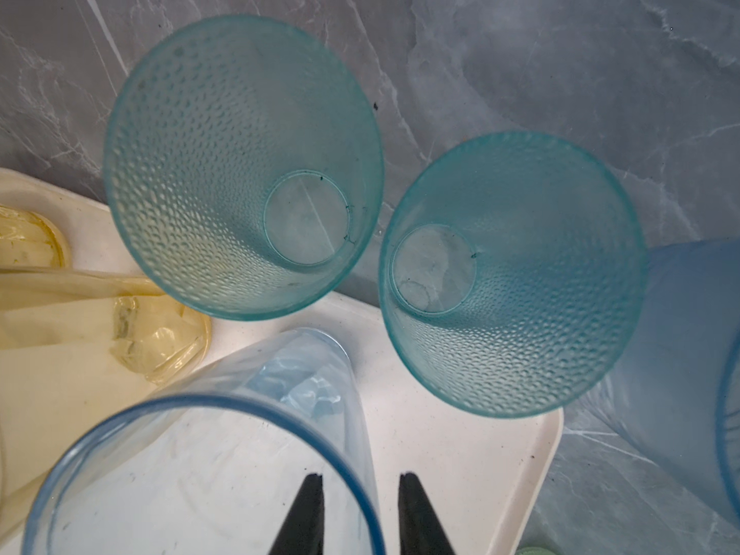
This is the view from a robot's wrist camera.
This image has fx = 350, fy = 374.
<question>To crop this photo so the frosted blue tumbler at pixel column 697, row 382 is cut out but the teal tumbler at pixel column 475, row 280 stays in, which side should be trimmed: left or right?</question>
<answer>right</answer>
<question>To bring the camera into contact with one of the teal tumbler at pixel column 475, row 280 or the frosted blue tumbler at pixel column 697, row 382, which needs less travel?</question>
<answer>the frosted blue tumbler</answer>
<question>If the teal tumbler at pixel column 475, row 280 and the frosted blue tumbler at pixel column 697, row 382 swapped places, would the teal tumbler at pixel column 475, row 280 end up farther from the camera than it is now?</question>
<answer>no</answer>
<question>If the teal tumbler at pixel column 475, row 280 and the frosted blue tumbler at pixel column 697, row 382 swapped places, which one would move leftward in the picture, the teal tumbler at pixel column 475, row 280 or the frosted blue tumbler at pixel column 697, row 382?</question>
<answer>the frosted blue tumbler</answer>
